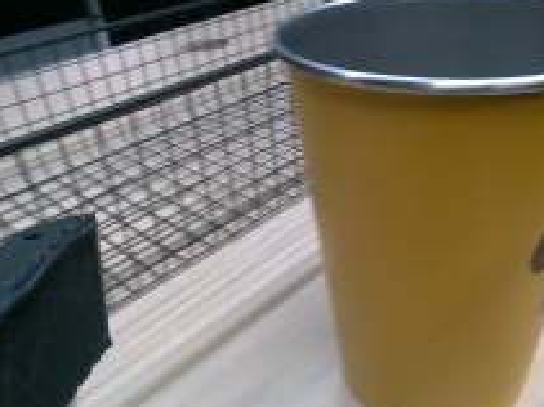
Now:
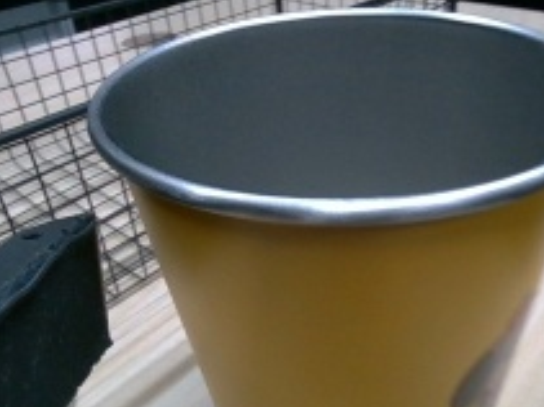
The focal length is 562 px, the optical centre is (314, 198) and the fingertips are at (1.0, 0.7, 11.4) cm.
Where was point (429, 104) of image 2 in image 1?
[487, 61]
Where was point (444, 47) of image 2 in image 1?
[500, 14]
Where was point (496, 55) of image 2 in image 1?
out of view
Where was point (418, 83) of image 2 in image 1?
[478, 45]
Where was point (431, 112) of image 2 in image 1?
[489, 67]
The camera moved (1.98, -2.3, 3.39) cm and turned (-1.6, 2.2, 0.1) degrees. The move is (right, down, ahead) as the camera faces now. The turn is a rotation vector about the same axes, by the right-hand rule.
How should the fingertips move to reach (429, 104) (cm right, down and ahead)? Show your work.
Match in image 1: (487, 61)
Lens distortion: small
With the camera's turn undone = (487, 61) rotated by (1.6, -2.2, -0.1) degrees = (465, 46)
Disparity in y = 46 - 104 = -58 px
Pixels from centre = 46 - 198 = -152 px
Depth = (focal length * move down - pixels from centre * move ahead) / disparity = (562 * (-2.3) - (-152) * 3.39) / (-58) = (-1292.6 - (-515.28)) / (-58) = -777.32 / (-58) = 13.4 cm
Right of the camera = (x - centre x) * depth / focal length = (429 - 314) * 13.4 / 562 = 2.7 cm
Down from the camera = (y - centre y) * depth / focal length = (104 - 198) * 13.4 / 562 = -2.2 cm
From the fingertips = (right, down, depth) - fingertips = (2.7, -2.2, 13.4) - (1.0, 0.7, 11.4) = (1.7, -2.9, 2.0) cm
Would the fingertips close on that exact spot? no
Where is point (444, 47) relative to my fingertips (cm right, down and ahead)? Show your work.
Match in image 1: (500, 14)
Lens distortion: small
With the camera's turn undone = (500, 14) rotated by (1.6, -2.2, -0.1) degrees = (478, -2)
Disparity in y = -2 - 47 = -49 px
Pixels from centre = -2 - 198 = -200 px
Depth = (focal length * move down - pixels from centre * move ahead) / disparity = (562 * (-2.3) - (-200) * 3.39) / (-49) = (-1292.6 - (-678)) / (-49) = -614.6 / (-49) = 12.5 cm
Right of the camera = (x - centre x) * depth / focal length = (444 - 314) * 12.5 / 562 = 2.9 cm
Down from the camera = (y - centre y) * depth / focal length = (47 - 198) * 12.5 / 562 = -3.4 cm
From the fingertips = (right, down, depth) - fingertips = (2.9, -3.4, 12.5) - (1.0, 0.7, 11.4) = (1.9, -4.1, 1.1) cm
Would the fingertips close on that exact spot? no
